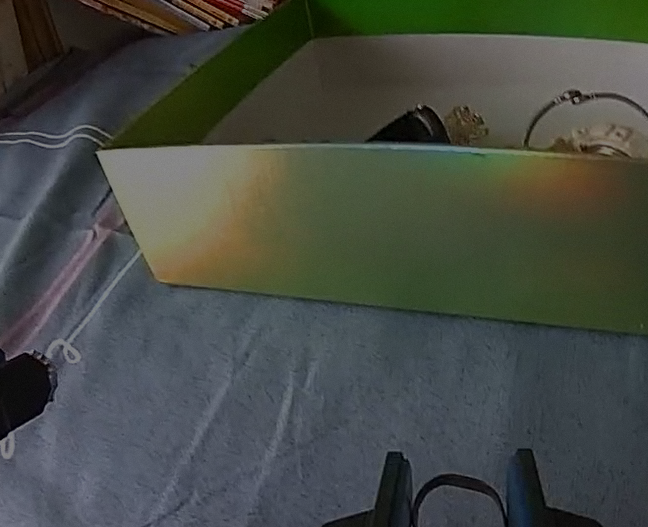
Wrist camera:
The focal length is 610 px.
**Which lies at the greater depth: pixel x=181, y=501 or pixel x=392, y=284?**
In terms of distance to the camera, between pixel x=181, y=501 and pixel x=392, y=284 the larger belongs to pixel x=392, y=284.

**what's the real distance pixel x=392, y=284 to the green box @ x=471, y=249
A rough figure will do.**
Pixel x=392, y=284 and the green box @ x=471, y=249 are 0.04 m apart.

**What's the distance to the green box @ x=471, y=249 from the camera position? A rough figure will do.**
Relative to the camera, the green box @ x=471, y=249 sits at a depth of 0.20 m.

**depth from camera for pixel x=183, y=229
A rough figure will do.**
Looking through the camera, pixel x=183, y=229 is about 0.25 m away.

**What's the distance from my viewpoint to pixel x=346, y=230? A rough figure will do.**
The camera is separated from pixel x=346, y=230 by 0.21 m.

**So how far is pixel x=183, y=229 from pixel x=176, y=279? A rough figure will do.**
Measured point to point, pixel x=183, y=229 and pixel x=176, y=279 are 0.03 m apart.

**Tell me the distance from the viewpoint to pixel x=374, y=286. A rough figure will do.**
The depth of pixel x=374, y=286 is 0.23 m.

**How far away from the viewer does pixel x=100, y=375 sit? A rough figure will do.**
The image puts pixel x=100, y=375 at a depth of 0.25 m.

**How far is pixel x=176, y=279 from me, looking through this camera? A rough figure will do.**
As far as I can tell, pixel x=176, y=279 is 0.27 m from the camera.

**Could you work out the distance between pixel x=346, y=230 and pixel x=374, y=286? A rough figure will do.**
As the crow flies, pixel x=346, y=230 to pixel x=374, y=286 is 0.03 m.

